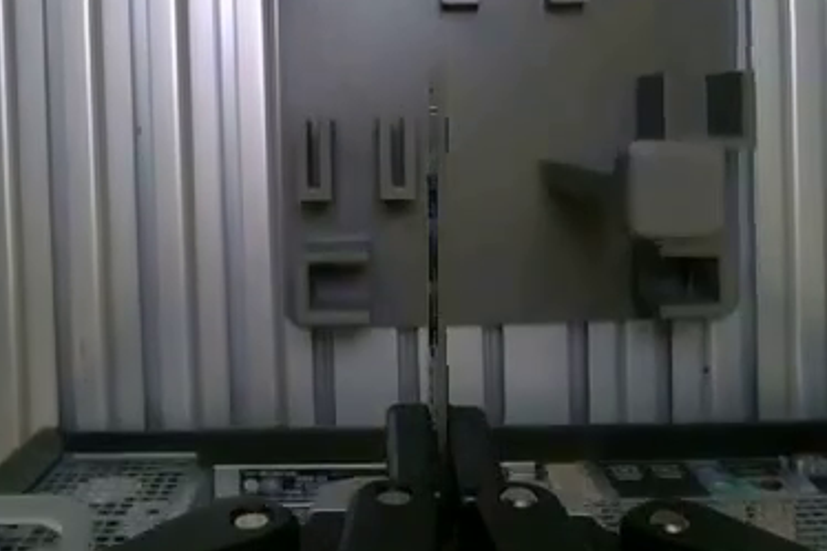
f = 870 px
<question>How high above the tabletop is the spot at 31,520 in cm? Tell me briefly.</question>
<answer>Relative to the tabletop, the height of the spot at 31,520 is 13.8 cm.</answer>
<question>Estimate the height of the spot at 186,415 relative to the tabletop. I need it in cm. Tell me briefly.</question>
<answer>Relative to the tabletop, the height of the spot at 186,415 is 0.0 cm.</answer>
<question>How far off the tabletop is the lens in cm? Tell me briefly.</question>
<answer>The lens's height over the tabletop is 40.1 cm.</answer>
